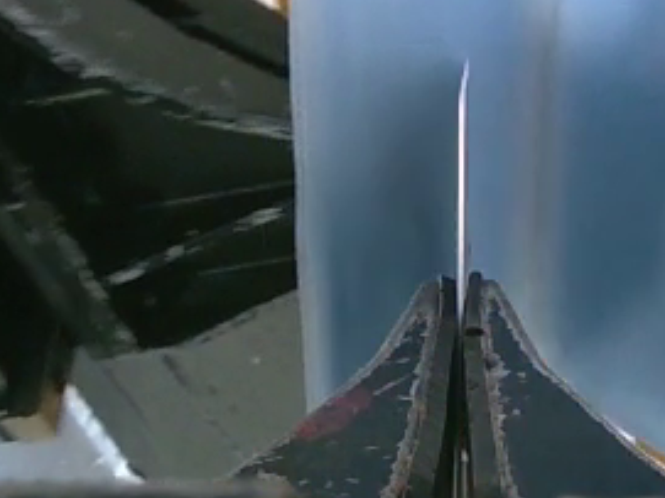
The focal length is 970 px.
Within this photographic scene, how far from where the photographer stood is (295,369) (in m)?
0.27

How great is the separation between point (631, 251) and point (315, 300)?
0.05 meters

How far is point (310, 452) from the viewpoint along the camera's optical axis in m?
0.09

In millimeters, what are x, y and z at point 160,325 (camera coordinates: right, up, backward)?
(-32, -14, -192)

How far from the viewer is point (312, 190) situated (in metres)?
0.16

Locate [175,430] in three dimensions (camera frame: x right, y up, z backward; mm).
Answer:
(-49, -57, -324)

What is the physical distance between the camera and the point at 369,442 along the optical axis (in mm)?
87

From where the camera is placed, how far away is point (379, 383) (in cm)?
10.2

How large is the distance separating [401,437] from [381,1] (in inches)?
3.22

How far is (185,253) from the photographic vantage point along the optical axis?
18.2 cm

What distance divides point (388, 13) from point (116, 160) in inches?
2.15

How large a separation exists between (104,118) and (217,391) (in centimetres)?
15.3

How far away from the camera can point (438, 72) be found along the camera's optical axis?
0.497ft

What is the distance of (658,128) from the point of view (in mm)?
142

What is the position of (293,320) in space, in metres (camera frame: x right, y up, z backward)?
(-0.010, -0.019, -0.266)

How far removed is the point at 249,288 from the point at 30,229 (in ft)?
0.15

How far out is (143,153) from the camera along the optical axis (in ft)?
0.56

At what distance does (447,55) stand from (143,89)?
4.7cm
